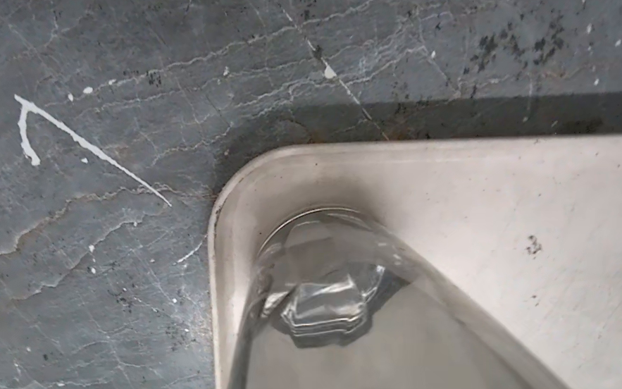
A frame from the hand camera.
<question>The point at x=368, y=143 is how far from the camera?</question>
<answer>About 18.5 cm.</answer>
<question>Depth to the point at x=461, y=209, please.</question>
<answer>19.8 cm.</answer>
<question>How long would a straight line from the point at x=1, y=335 to the point at x=518, y=106 be?</question>
<answer>Approximately 23.2 cm.</answer>
<question>Let me know the depth of the point at x=517, y=148.</question>
<answer>The depth is 18.6 cm.</answer>
